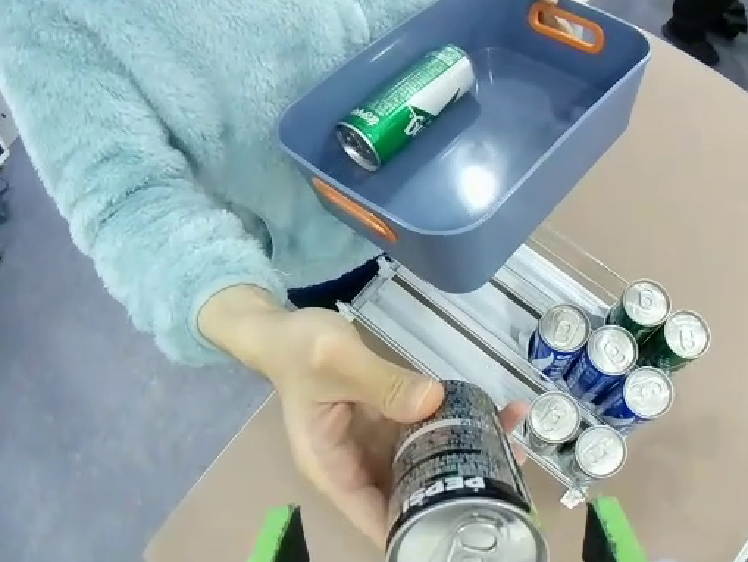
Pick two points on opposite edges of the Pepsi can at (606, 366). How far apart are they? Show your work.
True span ≈ 4.7 cm
Edges: (582, 352), (622, 376)
Span in the image = √((622 - 582)² + (376 - 352)²) = 47 px
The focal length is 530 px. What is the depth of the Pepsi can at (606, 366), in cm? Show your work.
Depth = focal length × true span / span in the image = 530 × 4.7 / 47 = 53.0 cm
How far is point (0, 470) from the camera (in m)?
1.53
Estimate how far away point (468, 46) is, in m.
0.47
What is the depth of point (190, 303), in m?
0.31
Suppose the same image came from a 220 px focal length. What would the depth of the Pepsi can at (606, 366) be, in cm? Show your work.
Depth = focal length × true span / span in the image = 220 × 4.7 / 47 = 22.0 cm
